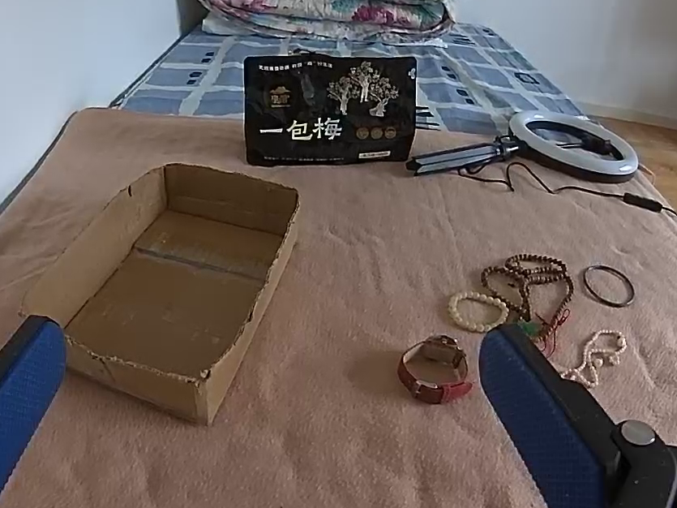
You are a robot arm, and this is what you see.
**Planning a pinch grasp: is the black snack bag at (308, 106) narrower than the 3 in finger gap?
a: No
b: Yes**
a

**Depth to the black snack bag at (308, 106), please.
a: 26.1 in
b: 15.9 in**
a

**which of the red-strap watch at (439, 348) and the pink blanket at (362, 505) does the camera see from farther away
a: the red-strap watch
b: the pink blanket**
a

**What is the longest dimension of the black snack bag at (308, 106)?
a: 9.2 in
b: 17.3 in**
a

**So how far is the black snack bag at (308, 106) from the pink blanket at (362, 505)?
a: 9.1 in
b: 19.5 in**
b

